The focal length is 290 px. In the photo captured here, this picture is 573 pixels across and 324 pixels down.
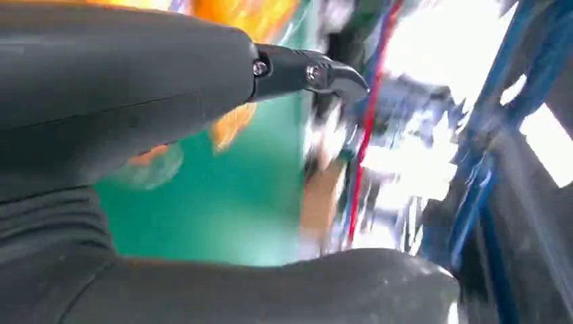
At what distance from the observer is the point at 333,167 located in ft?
3.644

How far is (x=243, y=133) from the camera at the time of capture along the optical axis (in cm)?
53.5

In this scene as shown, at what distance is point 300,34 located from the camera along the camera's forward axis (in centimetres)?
67.6

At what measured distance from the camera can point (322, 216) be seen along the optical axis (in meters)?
1.102

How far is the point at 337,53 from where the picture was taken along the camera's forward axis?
2.978 ft
